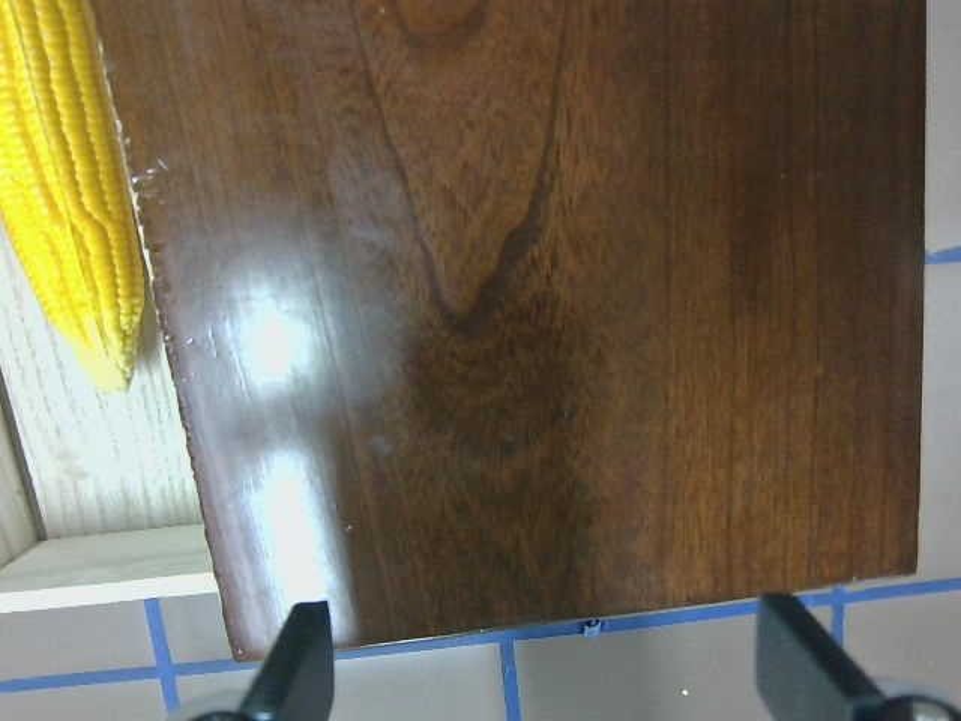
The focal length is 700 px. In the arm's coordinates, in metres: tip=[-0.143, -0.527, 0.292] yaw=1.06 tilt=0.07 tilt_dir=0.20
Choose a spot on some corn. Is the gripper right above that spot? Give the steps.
Corn: pixel (65, 196)
Spot straight below the gripper: (509, 483)
Gap right in the picture ≈ -0.165 m
Gap up in the picture ≈ 0.107 m
Picture right, in the arm's axes = (cos(yaw), sin(yaw)) = (cos(1.06), sin(1.06)) = (0.489, 0.872)
Picture up, in the arm's axes = (-sin(yaw), cos(yaw)) = (-0.872, 0.489)
Move = gap right * picture right + gap up * picture up = -0.165 * (0.489, 0.872) + 0.107 * (-0.872, 0.489) = (-0.174, -0.092) m
Target = tip + move = (-0.143, -0.527) + (-0.174, -0.092) = (-0.317, -0.619) m
Distance to move = sqrt((-0.174)^2 + (-0.092)^2) = 0.197 m
Lined up (within 0.02 m)? 0.197 >= 0.02, so no
